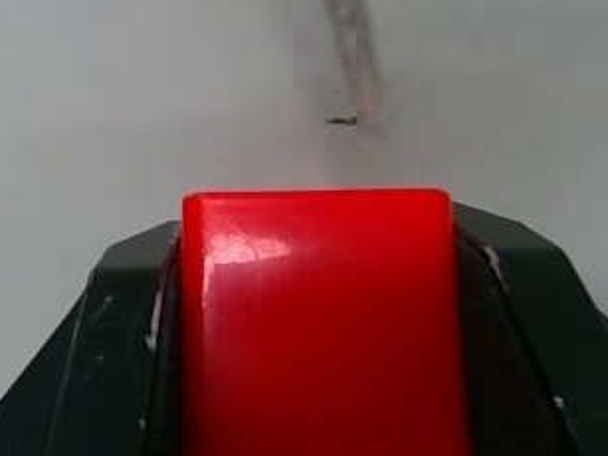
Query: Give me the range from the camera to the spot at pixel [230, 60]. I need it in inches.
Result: 4.7
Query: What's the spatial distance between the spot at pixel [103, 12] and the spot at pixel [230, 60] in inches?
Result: 0.9
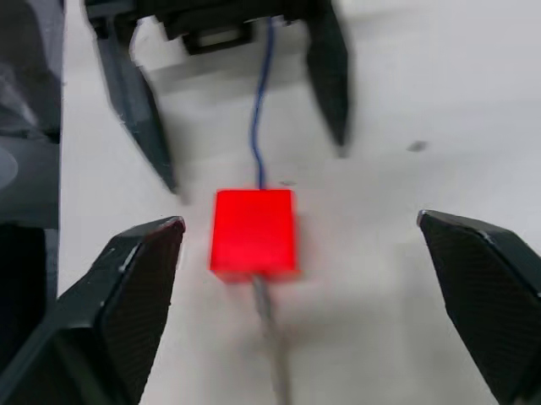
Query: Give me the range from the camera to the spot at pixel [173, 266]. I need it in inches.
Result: 3.6
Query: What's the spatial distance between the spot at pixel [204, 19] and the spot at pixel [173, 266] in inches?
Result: 4.2
